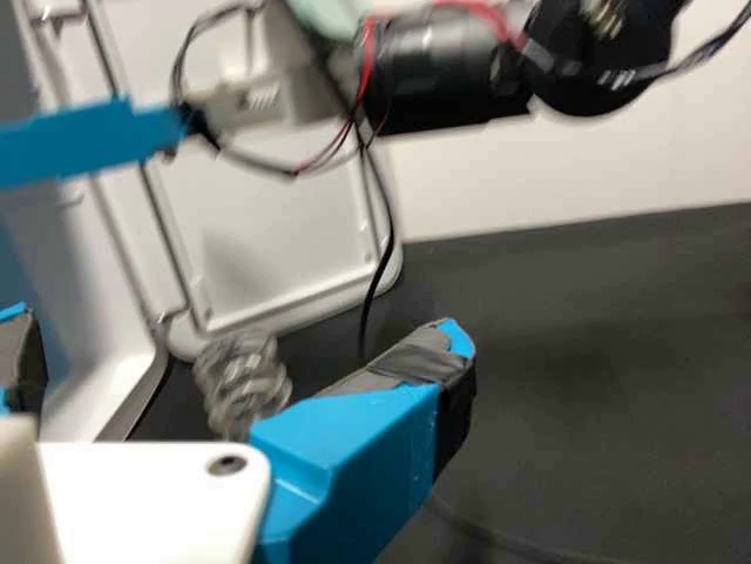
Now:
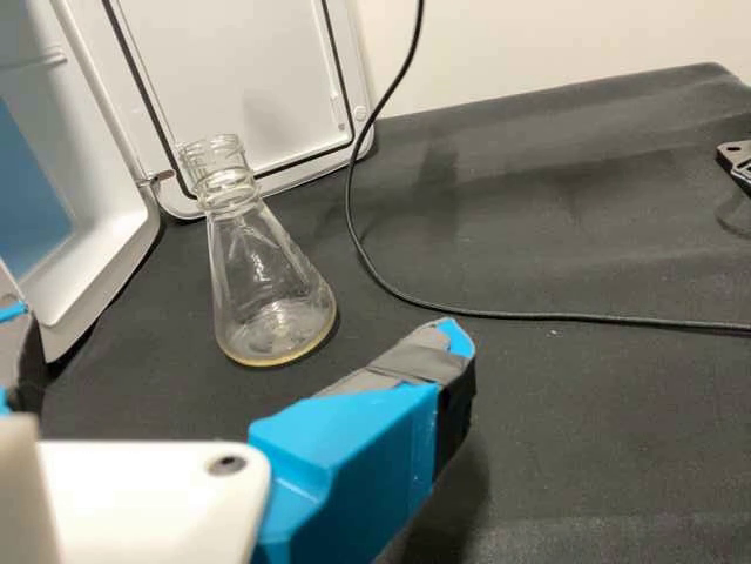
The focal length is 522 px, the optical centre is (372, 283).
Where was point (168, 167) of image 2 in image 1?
[181, 301]
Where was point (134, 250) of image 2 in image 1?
[135, 402]
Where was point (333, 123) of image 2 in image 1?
[359, 255]
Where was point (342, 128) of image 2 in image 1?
[368, 259]
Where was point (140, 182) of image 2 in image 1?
[151, 325]
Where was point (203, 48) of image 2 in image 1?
[229, 185]
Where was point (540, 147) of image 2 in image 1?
[586, 293]
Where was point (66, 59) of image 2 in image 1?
[84, 197]
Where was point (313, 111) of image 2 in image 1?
[340, 243]
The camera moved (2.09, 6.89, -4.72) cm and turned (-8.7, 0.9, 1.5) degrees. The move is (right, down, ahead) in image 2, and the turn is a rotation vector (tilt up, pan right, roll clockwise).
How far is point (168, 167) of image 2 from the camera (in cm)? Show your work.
Match in image 1: (181, 301)
Lens distortion: small
Corrected for the turn = (181, 301) rotated by (8.7, -0.9, -1.5) degrees = (170, 227)
Disparity in y = 227 − 167 = 60 px
Pixels from centre = 227 − 283 = -56 px
Depth = (focal length × move down − pixels from centre × move ahead) / disparity = (522 × 6.89 − (-56) × (-4.72)) / 60 = (3596.58 − 264.32) / 60 = 3332.26 / 60 = 55.5 cm
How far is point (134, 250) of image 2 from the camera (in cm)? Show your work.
Match in image 1: (135, 402)
Lens distortion: small
Corrected for the turn = (135, 402) rotated by (8.7, -0.9, -1.5) degrees = (133, 327)
Disparity in y = 327 − 250 = 77 px
Pixels from centre = 327 − 283 = 44 px
Depth = (focal length × move down − pixels from centre × move ahead) / disparity = (522 × 6.89 − 44 × (-4.72)) / 77 = (3596.58 − (-207.68)) / 77 = 3804.26 / 77 = 49.4 cm
